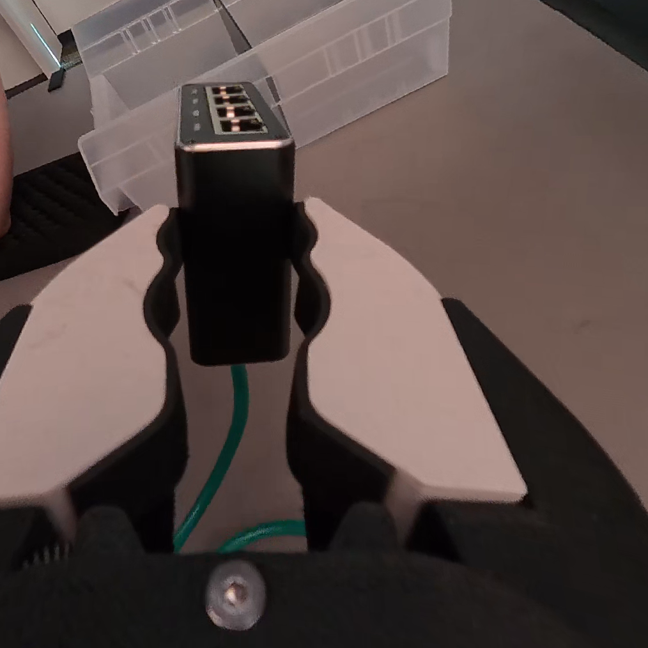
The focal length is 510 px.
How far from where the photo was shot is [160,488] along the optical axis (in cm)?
7.8

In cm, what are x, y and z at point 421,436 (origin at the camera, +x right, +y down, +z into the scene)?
(1.2, 1.4, 7.6)

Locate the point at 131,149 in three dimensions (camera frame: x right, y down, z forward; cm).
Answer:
(-13.5, -12.3, 33.1)

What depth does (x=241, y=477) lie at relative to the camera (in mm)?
284

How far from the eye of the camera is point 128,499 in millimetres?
72

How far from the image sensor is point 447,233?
0.327 metres

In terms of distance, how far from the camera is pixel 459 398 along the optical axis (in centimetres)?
8.2

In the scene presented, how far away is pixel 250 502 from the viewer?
0.907ft

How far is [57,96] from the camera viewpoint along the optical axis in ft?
1.849

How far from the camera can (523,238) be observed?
1.028ft

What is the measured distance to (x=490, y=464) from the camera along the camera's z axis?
0.245ft

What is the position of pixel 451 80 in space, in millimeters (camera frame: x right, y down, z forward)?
(98, -191, 395)
